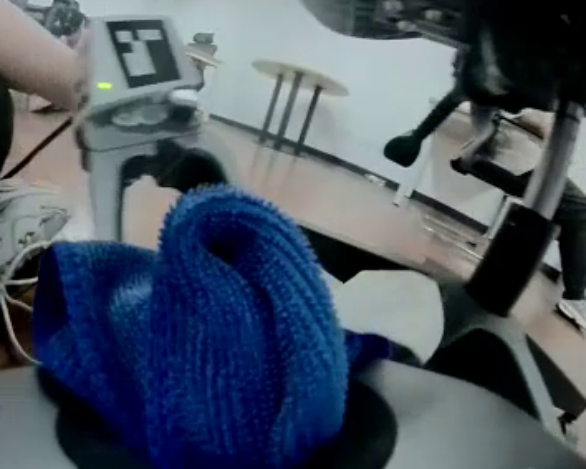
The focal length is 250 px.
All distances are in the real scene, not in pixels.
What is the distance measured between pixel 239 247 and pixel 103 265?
0.039m

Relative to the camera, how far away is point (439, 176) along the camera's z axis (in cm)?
230.3

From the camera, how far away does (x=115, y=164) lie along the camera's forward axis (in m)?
0.146

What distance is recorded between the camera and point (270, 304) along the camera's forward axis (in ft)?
0.207

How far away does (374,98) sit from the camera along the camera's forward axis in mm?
2397

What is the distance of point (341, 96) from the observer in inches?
97.24

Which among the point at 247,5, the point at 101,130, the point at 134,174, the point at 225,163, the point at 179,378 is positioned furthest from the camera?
the point at 247,5

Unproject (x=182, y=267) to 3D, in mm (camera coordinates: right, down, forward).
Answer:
(-26, 9, 57)

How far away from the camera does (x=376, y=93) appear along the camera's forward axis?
2377 millimetres

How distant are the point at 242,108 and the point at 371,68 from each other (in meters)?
1.561

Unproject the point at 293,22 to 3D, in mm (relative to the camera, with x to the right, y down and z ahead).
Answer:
(135, -2460, 2401)

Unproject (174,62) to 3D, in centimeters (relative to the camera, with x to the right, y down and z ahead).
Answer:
(-8.6, -13.3, 15.2)

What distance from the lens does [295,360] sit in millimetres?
61

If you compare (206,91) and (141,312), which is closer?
(141,312)

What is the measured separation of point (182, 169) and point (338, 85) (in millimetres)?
2364

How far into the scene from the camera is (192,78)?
0.550ft

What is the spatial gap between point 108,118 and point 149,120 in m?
0.033

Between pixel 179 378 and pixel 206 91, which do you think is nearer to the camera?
pixel 179 378

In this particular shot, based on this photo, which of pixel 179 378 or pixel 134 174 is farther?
pixel 134 174

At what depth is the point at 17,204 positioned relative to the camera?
16.8 centimetres

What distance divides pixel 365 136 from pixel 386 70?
728 millimetres

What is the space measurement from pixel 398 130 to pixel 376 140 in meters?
0.237

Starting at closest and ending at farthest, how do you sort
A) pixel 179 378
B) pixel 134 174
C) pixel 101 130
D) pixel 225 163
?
pixel 179 378
pixel 101 130
pixel 134 174
pixel 225 163
